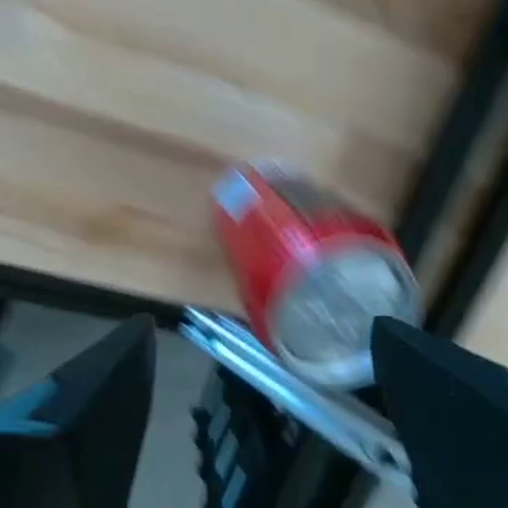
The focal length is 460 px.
Which way should the end effector shift to line up with the red canned beverage, left or right? Answer: right
Moving forward 21 mm along where it's aimed, does the hand stay short of the red canned beverage? Answer: Yes
